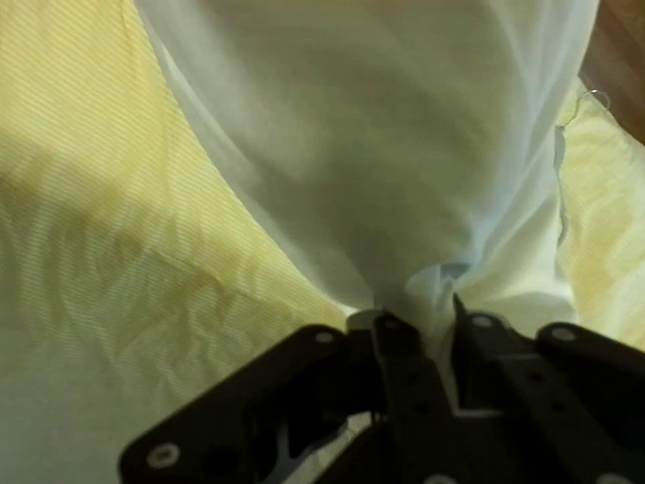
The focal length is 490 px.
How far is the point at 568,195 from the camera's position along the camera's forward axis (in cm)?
89.8

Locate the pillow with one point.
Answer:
(362, 148)

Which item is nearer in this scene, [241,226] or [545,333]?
[545,333]

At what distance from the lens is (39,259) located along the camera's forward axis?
791 millimetres

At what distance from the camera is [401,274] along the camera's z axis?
131 mm

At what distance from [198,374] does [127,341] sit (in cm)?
15.8

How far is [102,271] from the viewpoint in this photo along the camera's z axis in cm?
82.1

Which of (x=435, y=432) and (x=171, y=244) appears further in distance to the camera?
(x=171, y=244)

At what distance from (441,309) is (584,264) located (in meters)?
0.963

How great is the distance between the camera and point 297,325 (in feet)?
3.233

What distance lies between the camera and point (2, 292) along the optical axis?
80.6 centimetres

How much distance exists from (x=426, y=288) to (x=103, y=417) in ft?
3.397

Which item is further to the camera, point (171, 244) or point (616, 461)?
point (171, 244)

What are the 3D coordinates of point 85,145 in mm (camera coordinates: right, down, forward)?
(-342, -140, 715)

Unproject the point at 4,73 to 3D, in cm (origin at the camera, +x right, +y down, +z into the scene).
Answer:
(-41.3, -21.9, 64.4)

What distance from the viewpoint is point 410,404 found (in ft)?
0.295

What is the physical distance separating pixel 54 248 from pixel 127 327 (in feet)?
0.625

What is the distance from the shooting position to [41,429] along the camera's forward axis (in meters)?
0.977
